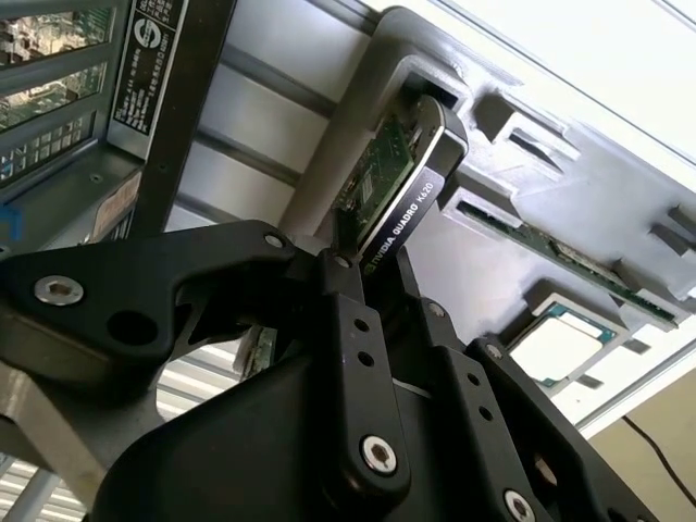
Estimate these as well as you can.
Q1. Camera distance of the point at <465, 213> (m)?
A1. 0.190 meters

Q2. depth of the memory stick near <576, 259>
I need it in m.
A2. 0.209 meters

Q3. depth of the point at <634, 286>
I need it in m.
A3. 0.212 meters

Q4. How far away does the point at <543, 204> sit from the point where this was shot (m)?
A4. 0.212 meters

Q5. Between the point at <65, 91> and the point at <108, 206>, which is at greater depth?
A5. The point at <108, 206>

Q6. camera to the point at <386, 318> distance pls
I need it in m.
A6. 0.130 meters

